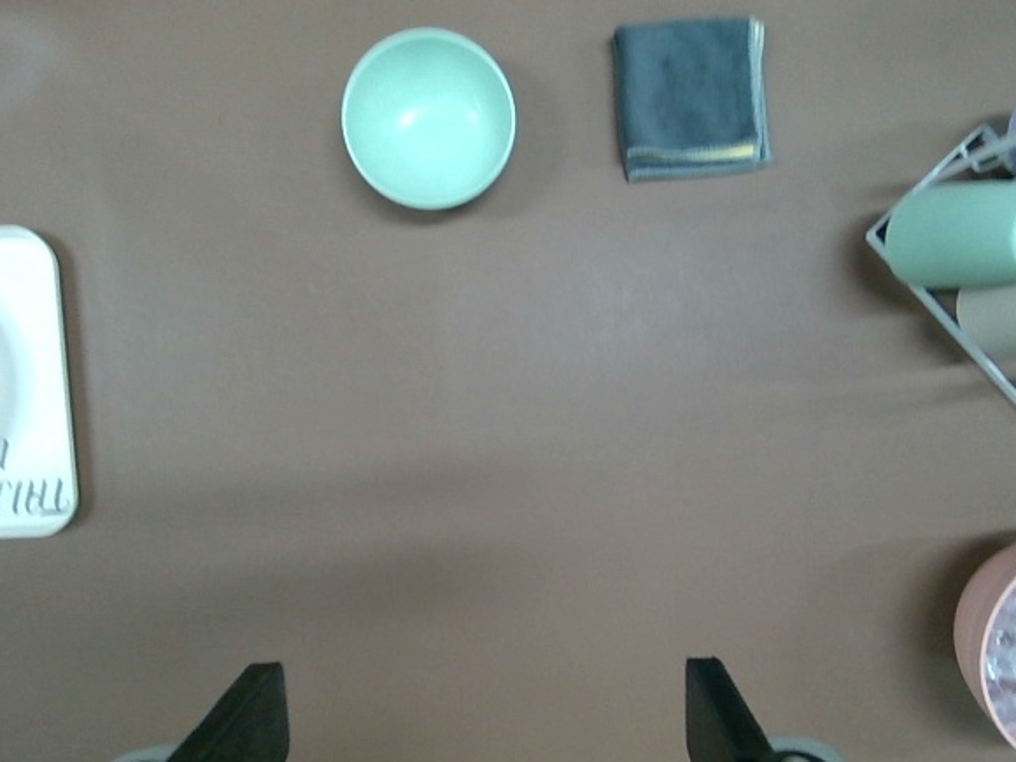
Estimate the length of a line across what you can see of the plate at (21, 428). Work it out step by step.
Real size ≈ 26.9 cm
Edges: (23, 228), (23, 536)
Size in pixels = 536 − 228 = 308 px
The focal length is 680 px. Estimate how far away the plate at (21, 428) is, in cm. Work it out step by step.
Depth = focal length × real size / size in pixels = 680 × 26.9 / 308 = 59.4 cm
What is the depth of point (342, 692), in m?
0.61
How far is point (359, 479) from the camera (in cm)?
59.8
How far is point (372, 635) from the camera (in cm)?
60.8
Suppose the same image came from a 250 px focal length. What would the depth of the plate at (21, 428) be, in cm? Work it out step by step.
Depth = focal length × real size / size in pixels = 250 × 26.9 / 308 = 21.8 cm
